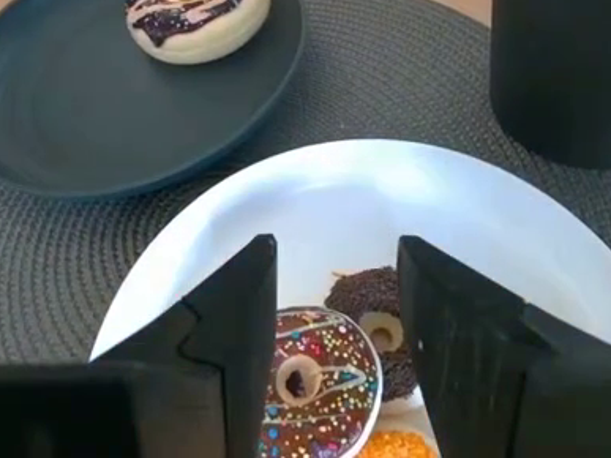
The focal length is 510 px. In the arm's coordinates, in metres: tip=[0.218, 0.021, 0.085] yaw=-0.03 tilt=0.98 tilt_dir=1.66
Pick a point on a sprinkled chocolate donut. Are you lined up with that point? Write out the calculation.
Sprinkled chocolate donut: pixel (308, 382)
Going straight down, the gripper lands at: (365, 339)
Offset right in the picture ≈ -0.019 m
Offset up in the picture ≈ -0.011 m
Picture right, in the arm's axes = (cos(yaw), sin(yaw)) = (cos(-0.03), sin(-0.03)) = (1.000, -0.030)
Picture up, in the arm's axes = (-sin(yaw), cos(yaw)) = (0.030, 1.000)
Move = offset right · picture right + offset up · picture up = -0.019 · (1.000, -0.030) + (-0.011) · (0.030, 1.000) = (-0.019, -0.010) m
Goal = tip + move = (0.218, 0.021) + (-0.019, -0.010) = (0.199, 0.011) m
Distance to move = √((-0.019)² + (-0.010)²) = 0.021 m
Lined up (within 0.02 m)? 0.021 ≥ 0.02, so no
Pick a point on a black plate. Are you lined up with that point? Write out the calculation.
Black plate: pixel (46, 93)
Going straight down, the gripper lands at: (365, 339)
Offset right in the picture ≈ -0.176 m
Offset up in the picture ≈ 0.160 m
Picture right, in the arm's axes = (cos(yaw), sin(yaw)) = (cos(-0.03), sin(-0.03)) = (1.000, -0.030)
Picture up, in the arm's axes = (-sin(yaw), cos(yaw)) = (0.030, 1.000)
Move = offset right · picture right + offset up · picture up = -0.176 · (1.000, -0.030) + 0.160 · (0.030, 1.000) = (-0.171, 0.165) m
Goal = tip + move = (0.218, 0.021) + (-0.171, 0.165) = (0.047, 0.186) m
Distance to move = √((-0.171)² + 0.165²) = 0.238 m
Lined up (within 0.02 m)? 0.238 ≥ 0.02, so no
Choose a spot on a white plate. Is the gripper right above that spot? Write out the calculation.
White plate: pixel (488, 229)
Going straight down, the gripper lands at: (365, 339)
Offset right in the picture ≈ 0.051 m
Offset up in the picture ≈ 0.055 m
Picture right, in the arm's axes = (cos(yaw), sin(yaw)) = (cos(-0.03), sin(-0.03)) = (1.000, -0.030)
Picture up, in the arm's axes = (-sin(yaw), cos(yaw)) = (0.030, 1.000)
Move = offset right · picture right + offset up · picture up = 0.051 · (1.000, -0.030) + 0.055 · (0.030, 1.000) = (0.053, 0.053) m
Goal = tip + move = (0.218, 0.021) + (0.053, 0.053) = (0.271, 0.074) m
Distance to move = √(0.053² + 0.053²) = 0.075 m
Lined up (within 0.02 m)? 0.075 ≥ 0.02, so no
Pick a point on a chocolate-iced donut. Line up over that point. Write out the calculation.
Chocolate-iced donut: pixel (198, 0)
Going straight down, the gripper lands at: (365, 339)
Offset right in the picture ≈ -0.078 m
Offset up in the picture ≈ 0.190 m
Picture right, in the arm's axes = (cos(yaw), sin(yaw)) = (cos(-0.03), sin(-0.03)) = (1.000, -0.030)
Picture up, in the arm's axes = (-sin(yaw), cos(yaw)) = (0.030, 1.000)
Move = offset right · picture right + offset up · picture up = -0.078 · (1.000, -0.030) + 0.190 · (0.030, 1.000) = (-0.072, 0.192) m
Goal = tip + move = (0.218, 0.021) + (-0.072, 0.192) = (0.146, 0.213) m
Distance to move = √((-0.072)² + 0.192²) = 0.205 m
Lined up before the move (within 0.02 m)? 0.205 ≥ 0.02, so no
